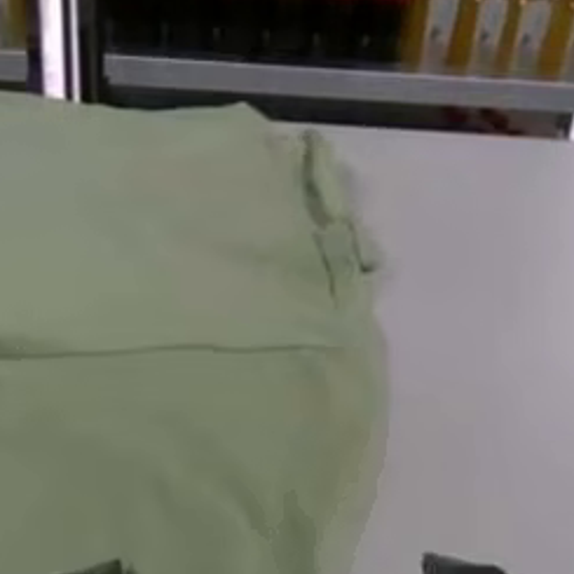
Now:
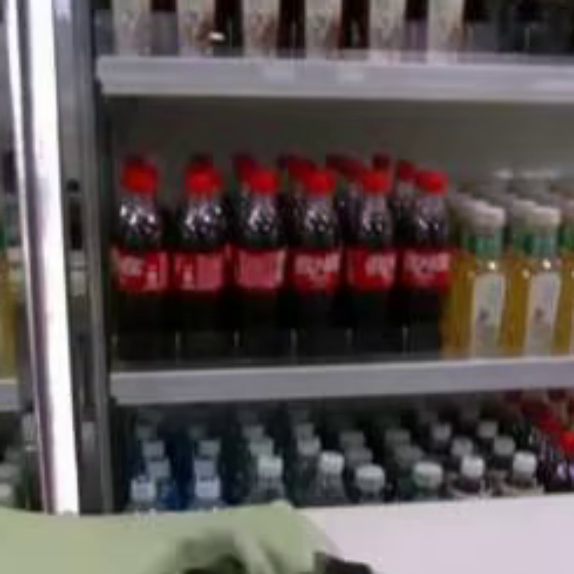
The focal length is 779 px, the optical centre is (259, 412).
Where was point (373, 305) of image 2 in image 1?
[340, 12]
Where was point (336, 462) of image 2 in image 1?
hidden
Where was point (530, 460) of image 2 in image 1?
hidden
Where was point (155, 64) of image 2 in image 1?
out of view
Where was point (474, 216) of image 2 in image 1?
out of view
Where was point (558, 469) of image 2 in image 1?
hidden
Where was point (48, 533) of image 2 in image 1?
[69, 109]
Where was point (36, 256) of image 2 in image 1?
out of view
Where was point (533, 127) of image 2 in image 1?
out of view
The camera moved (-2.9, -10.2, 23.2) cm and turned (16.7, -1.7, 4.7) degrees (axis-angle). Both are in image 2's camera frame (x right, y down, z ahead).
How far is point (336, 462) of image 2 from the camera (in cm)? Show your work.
In image 1: hidden, so can't triangulate
Depth by eye ~ 101.8 cm
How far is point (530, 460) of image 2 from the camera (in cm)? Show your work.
In image 1: hidden, so can't triangulate
Depth by eye ~ 105.8 cm
